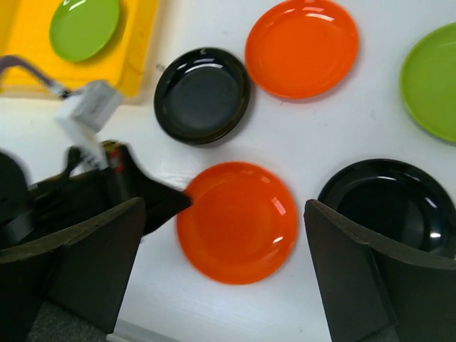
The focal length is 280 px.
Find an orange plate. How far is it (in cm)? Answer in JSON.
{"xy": [239, 223], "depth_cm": 37.0}
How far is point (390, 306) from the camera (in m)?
0.067
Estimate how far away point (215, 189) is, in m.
0.388
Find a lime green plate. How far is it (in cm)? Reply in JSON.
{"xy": [84, 24], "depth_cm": 49.8}
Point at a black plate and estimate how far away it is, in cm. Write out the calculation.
Position in the image: (203, 95)
Opposite edges: (165, 132), (238, 59)
Size in pixels = √((238 − 165)² + (132 − 59)²) = 103 px
Actual size ≈ 14.7 cm
Depth = focal length × actual size / size in pixels = 280 × 14.7 / 103 = 40.0 cm
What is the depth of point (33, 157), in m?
0.493
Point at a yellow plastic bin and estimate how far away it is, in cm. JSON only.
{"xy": [25, 43], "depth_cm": 55.0}
